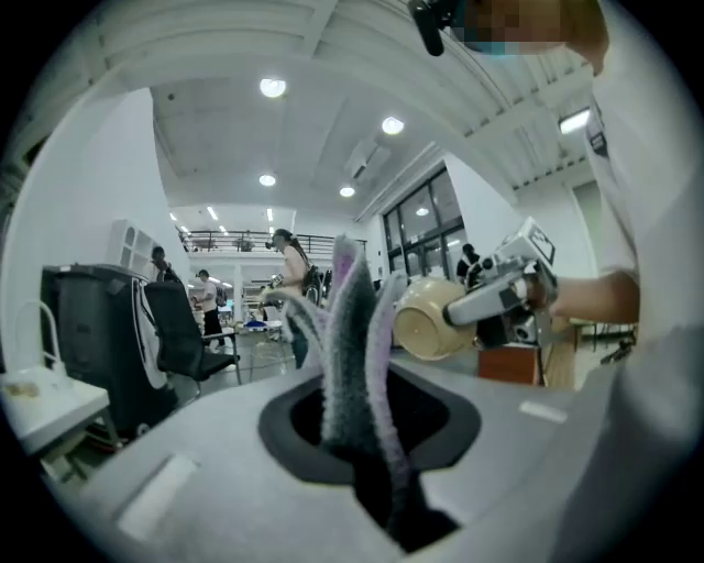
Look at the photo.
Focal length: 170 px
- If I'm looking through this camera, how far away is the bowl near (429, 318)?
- 17.6 centimetres
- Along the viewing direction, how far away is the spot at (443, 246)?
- 467.4 centimetres
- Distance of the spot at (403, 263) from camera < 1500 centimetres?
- yes
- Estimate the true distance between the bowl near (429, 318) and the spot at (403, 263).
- 635.0 centimetres
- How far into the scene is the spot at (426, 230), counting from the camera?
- 526.0 centimetres
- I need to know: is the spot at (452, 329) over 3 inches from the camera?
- yes
